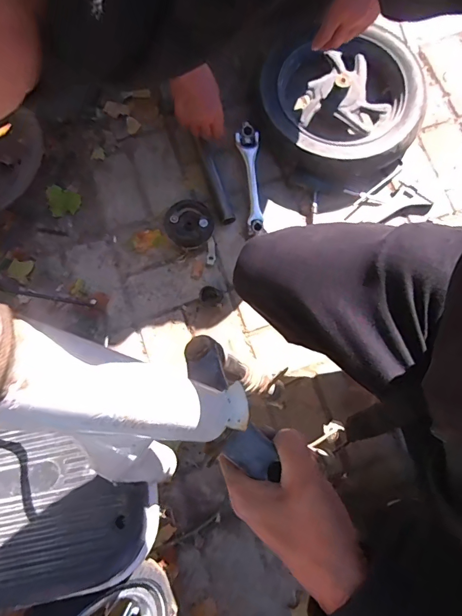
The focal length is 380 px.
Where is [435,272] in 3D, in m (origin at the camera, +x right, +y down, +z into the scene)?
(0.227, -0.039, 0.425)

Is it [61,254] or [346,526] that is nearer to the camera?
[346,526]

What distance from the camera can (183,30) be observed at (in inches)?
4.28

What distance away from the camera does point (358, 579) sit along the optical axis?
24.2 centimetres

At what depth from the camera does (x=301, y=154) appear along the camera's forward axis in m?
0.773

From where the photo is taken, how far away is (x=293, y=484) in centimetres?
26.3

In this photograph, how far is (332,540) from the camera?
0.808 ft

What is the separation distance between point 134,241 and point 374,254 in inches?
20.43

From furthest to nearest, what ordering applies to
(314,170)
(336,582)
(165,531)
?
(314,170) > (165,531) > (336,582)

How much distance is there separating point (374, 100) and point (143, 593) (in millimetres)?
1019

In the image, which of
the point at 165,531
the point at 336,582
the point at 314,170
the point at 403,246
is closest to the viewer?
the point at 336,582

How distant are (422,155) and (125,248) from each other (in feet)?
2.216

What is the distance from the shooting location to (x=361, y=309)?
1.490 feet

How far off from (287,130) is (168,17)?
2.433ft

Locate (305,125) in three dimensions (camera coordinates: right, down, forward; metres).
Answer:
(0.158, -0.384, 0.805)

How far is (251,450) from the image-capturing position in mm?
279

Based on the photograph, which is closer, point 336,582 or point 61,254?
point 336,582

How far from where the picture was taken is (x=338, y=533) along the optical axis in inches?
9.78

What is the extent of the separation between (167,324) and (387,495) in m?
0.499

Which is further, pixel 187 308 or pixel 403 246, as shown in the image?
pixel 187 308

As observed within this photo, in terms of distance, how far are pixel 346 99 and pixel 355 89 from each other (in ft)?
0.090

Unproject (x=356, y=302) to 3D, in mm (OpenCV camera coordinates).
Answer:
(150, -7, 458)

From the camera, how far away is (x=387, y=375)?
1.420 feet
